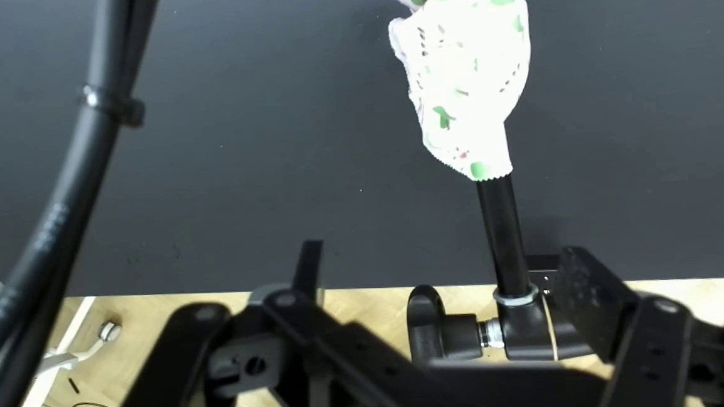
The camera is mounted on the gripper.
Am I right that the surface at (153, 177) is closer to the camera than the surface at (702, 219), or not? Return a boolean. False
Guess how far the surface at (528, 186) is from the lens. Reply in plain English. Approximately 0.49 m.
I want to know how far the surface at (720, 26) is from the camera. Reply in plain English. It's about 0.42 m away.
From where this photo was taken, how far away is the surface at (199, 338)? Reply in plain English. Looks like 0.10 m.
